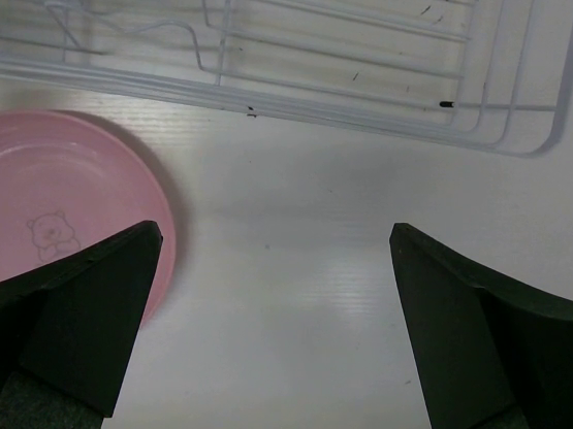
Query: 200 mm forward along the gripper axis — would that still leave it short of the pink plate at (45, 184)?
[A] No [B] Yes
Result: A
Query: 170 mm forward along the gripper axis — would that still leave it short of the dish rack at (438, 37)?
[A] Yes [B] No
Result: A
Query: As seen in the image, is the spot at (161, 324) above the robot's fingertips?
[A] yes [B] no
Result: B
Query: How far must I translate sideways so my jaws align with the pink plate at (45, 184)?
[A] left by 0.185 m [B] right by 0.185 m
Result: A
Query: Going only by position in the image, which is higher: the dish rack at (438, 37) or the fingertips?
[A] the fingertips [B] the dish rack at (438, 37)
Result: B
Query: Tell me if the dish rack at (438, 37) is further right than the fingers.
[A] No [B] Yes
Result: B
